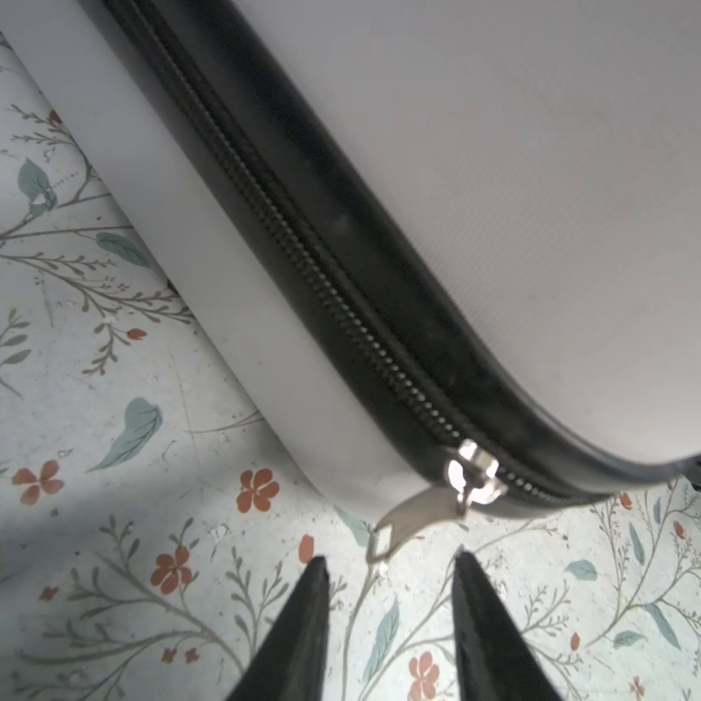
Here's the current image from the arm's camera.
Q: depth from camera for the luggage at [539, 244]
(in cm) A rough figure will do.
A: About 6 cm from the camera.
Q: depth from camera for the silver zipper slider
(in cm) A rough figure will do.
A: About 8 cm from the camera.
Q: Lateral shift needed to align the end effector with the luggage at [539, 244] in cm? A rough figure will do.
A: Best guess: 2 cm to the right.
